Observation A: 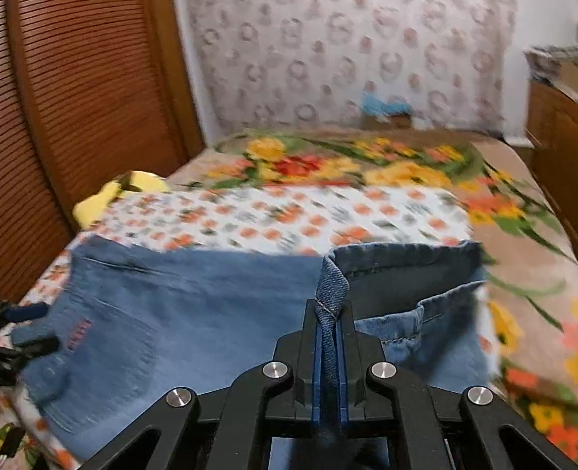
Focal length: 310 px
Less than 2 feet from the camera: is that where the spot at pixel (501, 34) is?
No.

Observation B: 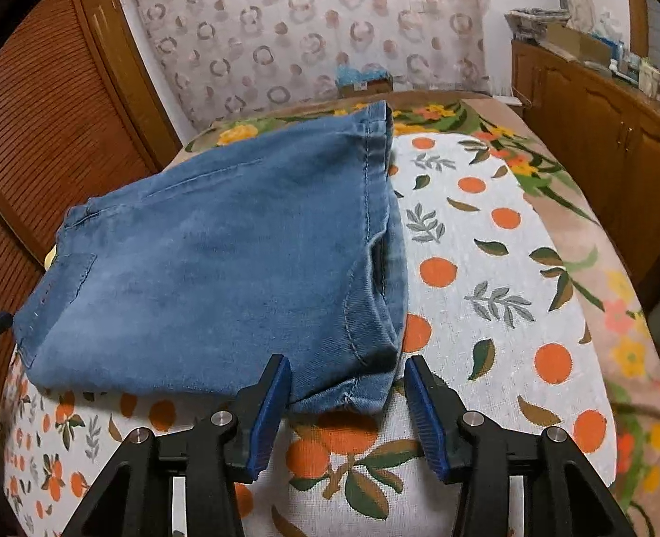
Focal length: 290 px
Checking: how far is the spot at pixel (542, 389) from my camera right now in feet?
I'd say 0.3 feet.

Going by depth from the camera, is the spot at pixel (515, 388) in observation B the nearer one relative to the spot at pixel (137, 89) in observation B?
Yes.

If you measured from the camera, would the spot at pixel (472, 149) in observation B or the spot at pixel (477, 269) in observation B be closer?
Closer: the spot at pixel (477, 269) in observation B

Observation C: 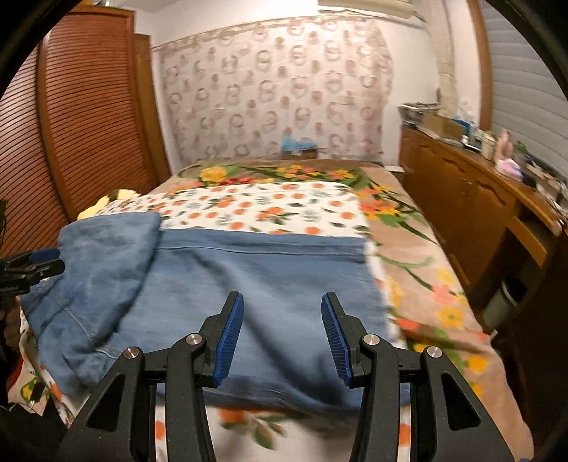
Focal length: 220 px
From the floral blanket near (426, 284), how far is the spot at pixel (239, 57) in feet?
Around 6.7 feet, point to point.

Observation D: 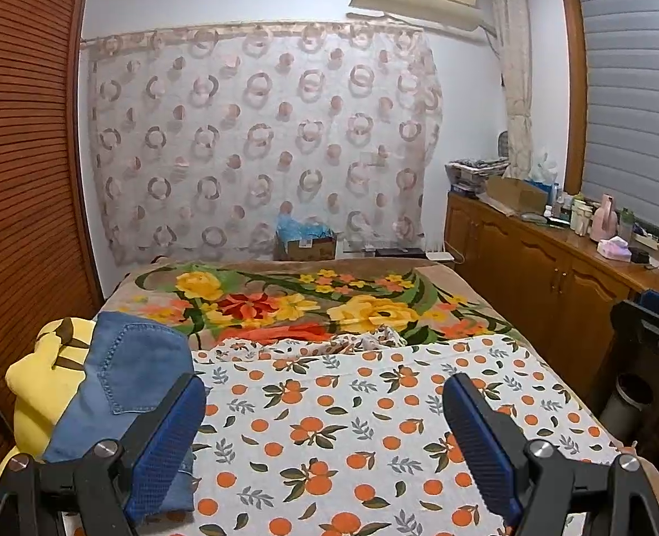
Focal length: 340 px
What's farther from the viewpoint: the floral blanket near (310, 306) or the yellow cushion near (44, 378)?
My answer is the floral blanket.

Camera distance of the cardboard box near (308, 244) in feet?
Looks like 6.1 feet.

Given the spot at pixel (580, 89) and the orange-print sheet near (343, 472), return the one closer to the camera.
The nearer one is the orange-print sheet near (343, 472).

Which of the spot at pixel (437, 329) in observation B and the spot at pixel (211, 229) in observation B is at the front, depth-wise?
The closer one is the spot at pixel (437, 329) in observation B.

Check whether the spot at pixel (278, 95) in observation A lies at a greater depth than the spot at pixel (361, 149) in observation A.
Yes.

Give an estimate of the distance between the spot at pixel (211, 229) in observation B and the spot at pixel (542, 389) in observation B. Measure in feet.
roughly 0.7 feet

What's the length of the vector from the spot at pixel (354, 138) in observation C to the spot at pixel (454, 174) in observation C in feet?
Roughly 3.2 feet.

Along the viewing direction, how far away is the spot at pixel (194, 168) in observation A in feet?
That's 4.0 feet.

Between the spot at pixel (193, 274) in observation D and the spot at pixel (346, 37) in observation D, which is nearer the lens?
The spot at pixel (193, 274) in observation D is nearer the lens.

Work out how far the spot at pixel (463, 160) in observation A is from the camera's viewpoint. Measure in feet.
Somewhere near 3.3 feet.

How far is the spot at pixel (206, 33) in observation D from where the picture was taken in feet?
Maybe 4.9 feet.

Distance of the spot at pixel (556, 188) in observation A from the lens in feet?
Close to 4.1 feet.

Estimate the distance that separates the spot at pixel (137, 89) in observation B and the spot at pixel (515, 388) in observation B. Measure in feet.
The distance is about 6.8 feet.

